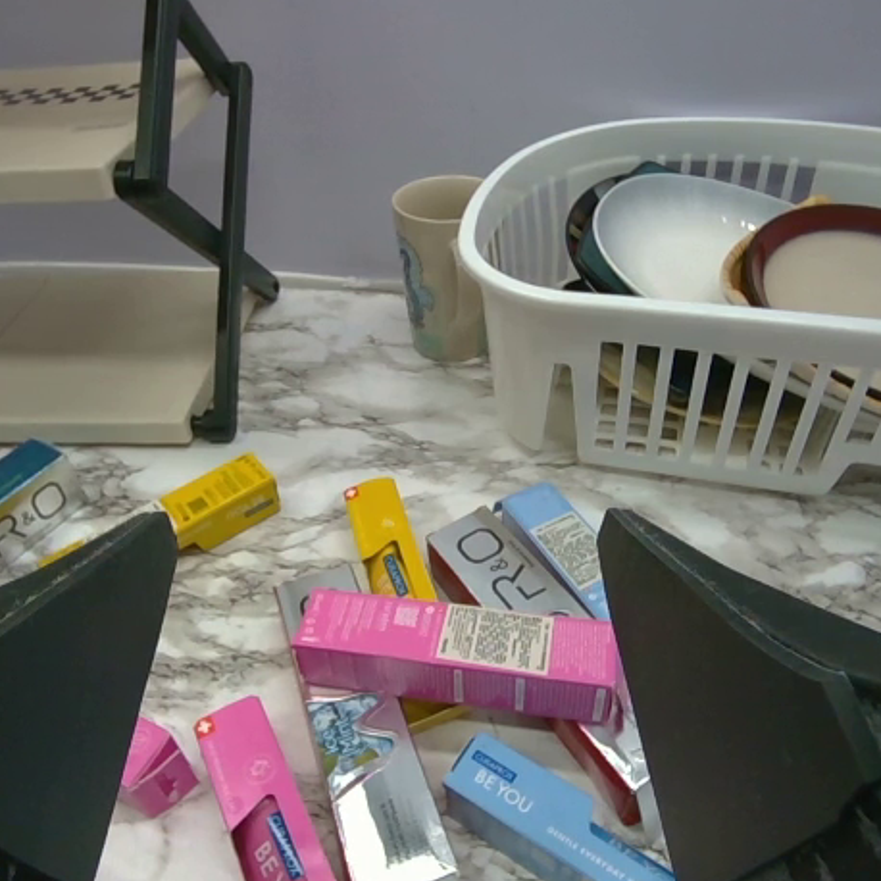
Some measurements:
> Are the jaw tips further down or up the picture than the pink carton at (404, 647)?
The jaw tips are further up in the picture.
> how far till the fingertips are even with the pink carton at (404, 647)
7.7 centimetres from the fingertips.
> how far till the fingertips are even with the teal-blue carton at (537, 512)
19.2 centimetres from the fingertips.
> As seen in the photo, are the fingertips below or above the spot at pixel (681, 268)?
The fingertips appear below the spot at pixel (681, 268) in the photo.
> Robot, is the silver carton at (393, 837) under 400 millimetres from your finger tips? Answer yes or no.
yes
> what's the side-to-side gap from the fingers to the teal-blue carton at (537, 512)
8.8 centimetres right or so.
